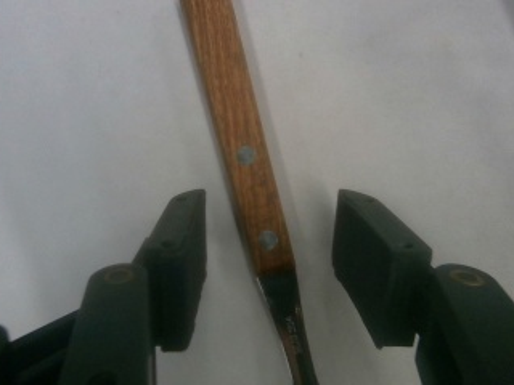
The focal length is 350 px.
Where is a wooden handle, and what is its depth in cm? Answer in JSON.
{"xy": [212, 21], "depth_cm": 11.0}
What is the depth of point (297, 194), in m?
0.12
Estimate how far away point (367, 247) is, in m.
0.08
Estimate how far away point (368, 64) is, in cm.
11.5
